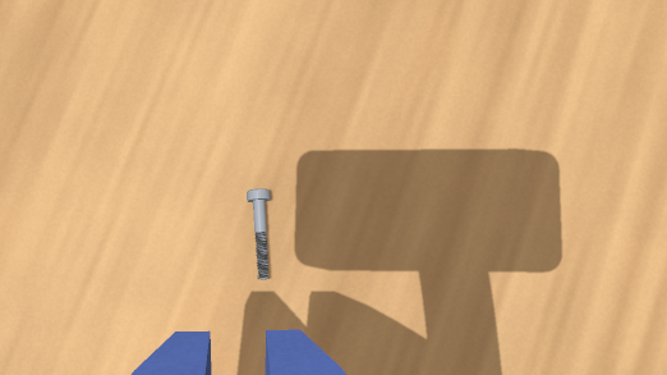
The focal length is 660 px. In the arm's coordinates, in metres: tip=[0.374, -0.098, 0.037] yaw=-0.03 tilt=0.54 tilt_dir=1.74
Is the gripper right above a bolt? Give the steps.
Bolt: pixel (260, 228)
Where the gripper would land: (264, 347)
Gap right in the image ≈ 0.000 m
Gap up in the image ≈ 0.028 m
Image right, in the arm's axes = (cos(yaw), sin(yaw)) = (cos(-0.03), sin(-0.03)) = (1.000, -0.030)
Image up, in the arm's axes = (-sin(yaw), cos(yaw)) = (0.030, 1.000)
Move = gap right · image right + gap up · image up = 0.000 · (1.000, -0.030) + 0.028 · (0.030, 1.000) = (0.001, 0.028) m
Target = tip + move = (0.374, -0.098) + (0.001, 0.028) = (0.375, -0.070) m
Distance to move = √(0.001² + 0.028²) = 0.028 m
Lined up (within 0.02 m)? 0.028 ≥ 0.02, so no
